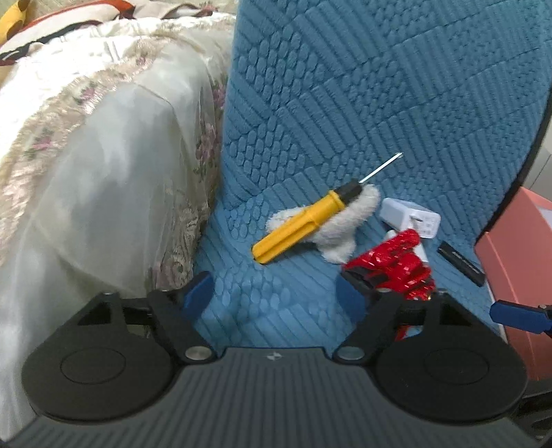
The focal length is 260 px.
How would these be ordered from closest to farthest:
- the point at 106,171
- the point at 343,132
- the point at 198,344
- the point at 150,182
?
1. the point at 198,344
2. the point at 106,171
3. the point at 150,182
4. the point at 343,132

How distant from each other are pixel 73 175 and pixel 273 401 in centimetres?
12.2

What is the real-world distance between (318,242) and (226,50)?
10.63 inches

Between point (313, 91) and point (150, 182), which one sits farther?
point (313, 91)

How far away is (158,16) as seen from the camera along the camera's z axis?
0.367 metres

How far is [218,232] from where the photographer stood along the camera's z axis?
253 millimetres

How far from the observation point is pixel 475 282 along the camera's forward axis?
248 millimetres

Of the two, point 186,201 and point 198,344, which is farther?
point 186,201

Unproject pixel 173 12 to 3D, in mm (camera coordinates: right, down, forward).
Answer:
(-215, -430, 382)

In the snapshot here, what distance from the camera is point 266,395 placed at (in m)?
0.046

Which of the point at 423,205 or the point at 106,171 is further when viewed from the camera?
the point at 423,205

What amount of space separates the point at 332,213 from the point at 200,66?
20.0 centimetres

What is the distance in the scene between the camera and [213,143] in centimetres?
25.3

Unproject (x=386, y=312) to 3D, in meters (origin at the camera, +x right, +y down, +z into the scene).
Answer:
(0.038, 0.033, 0.079)

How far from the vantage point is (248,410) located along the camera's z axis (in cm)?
4.1

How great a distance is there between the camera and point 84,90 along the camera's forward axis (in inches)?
4.54

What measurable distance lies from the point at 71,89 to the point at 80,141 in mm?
49

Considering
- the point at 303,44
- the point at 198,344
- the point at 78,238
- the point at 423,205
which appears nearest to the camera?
the point at 198,344

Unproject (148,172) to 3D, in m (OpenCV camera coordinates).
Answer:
(-0.082, -0.028, 0.151)

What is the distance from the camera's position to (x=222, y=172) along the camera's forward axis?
26.5 cm

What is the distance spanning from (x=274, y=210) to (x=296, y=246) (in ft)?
0.149

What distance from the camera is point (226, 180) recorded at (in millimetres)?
268

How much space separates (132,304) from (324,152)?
0.678 ft
